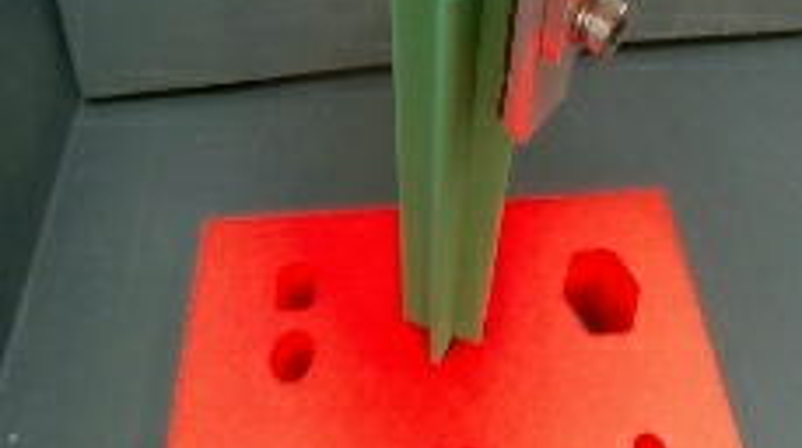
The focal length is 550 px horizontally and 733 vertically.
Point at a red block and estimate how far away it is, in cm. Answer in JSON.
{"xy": [593, 421], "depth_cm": 22.3}
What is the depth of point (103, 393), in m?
0.27
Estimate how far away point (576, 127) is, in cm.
36.3
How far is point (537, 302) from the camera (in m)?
0.25
